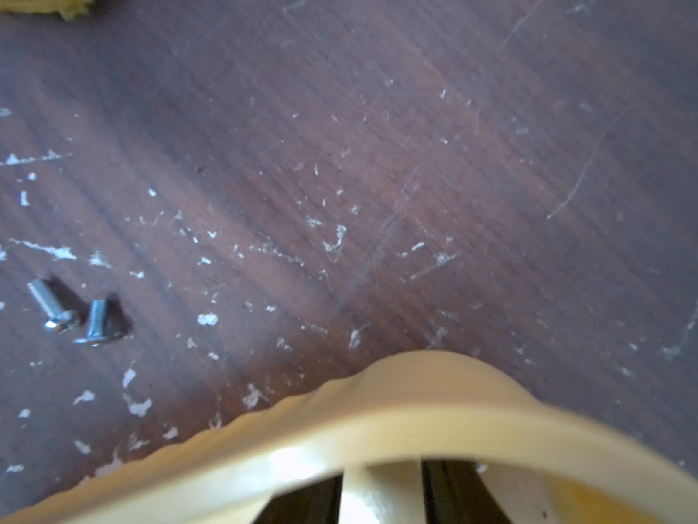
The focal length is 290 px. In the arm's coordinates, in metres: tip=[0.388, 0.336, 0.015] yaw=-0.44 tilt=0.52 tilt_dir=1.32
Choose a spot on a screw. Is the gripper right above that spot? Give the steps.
Screw: pixel (64, 319)
Going straight down, the gripper lands at: (379, 418)
Offset right in the image: about -0.120 m
Offset up in the image: about 0.029 m
Image right, in the arm's axes = (cos(yaw), sin(yaw)) = (cos(-0.44), sin(-0.44)) = (0.905, -0.426)
Image up, in the arm's axes = (-sin(yaw), cos(yaw)) = (0.426, 0.905)
Move = offset right * image right + offset up * image up = -0.120 * (0.905, -0.426) + 0.029 * (0.426, 0.905) = (-0.096, 0.077) m
Goal = tip + move = (0.388, 0.336) + (-0.096, 0.077) = (0.292, 0.413) m
Length of the move = sqrt((-0.096)^2 + 0.077^2) = 0.123 m
Lined up (within 0.02 m)? 0.123 >= 0.02, so no
